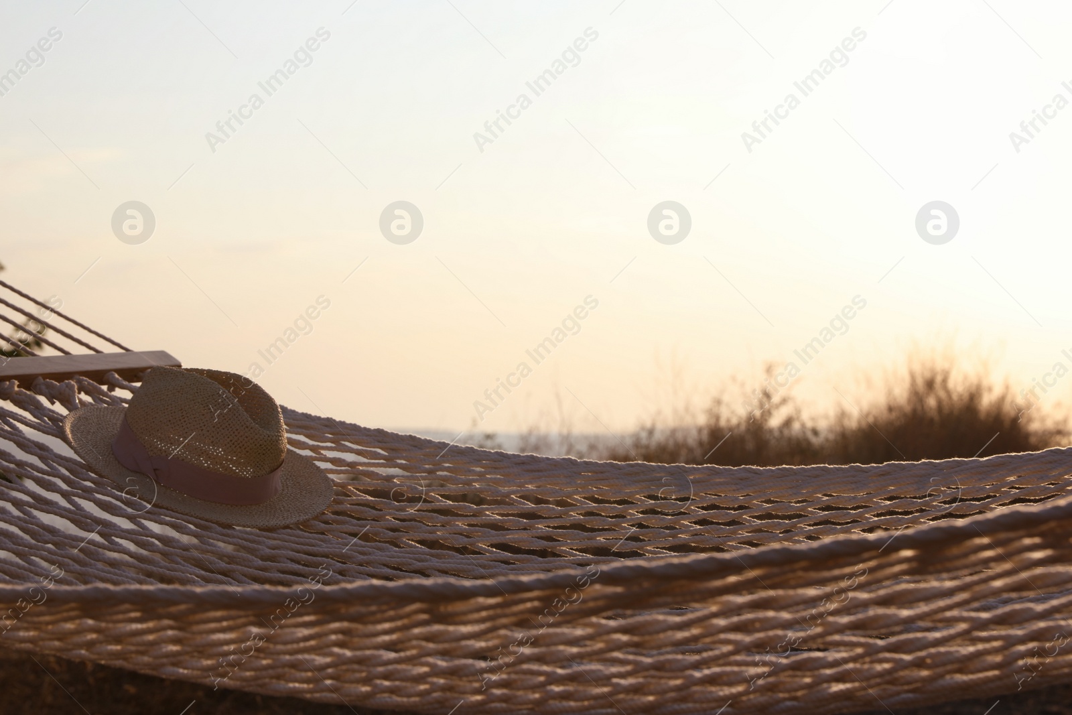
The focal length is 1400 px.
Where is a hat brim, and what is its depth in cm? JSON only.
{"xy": [149, 493], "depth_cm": 153.3}
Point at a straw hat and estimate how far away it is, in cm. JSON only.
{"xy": [203, 449], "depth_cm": 157.0}
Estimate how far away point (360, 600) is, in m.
1.10
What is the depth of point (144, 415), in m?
1.57
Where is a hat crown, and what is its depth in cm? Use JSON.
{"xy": [208, 420], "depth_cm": 157.8}
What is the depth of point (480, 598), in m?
1.10
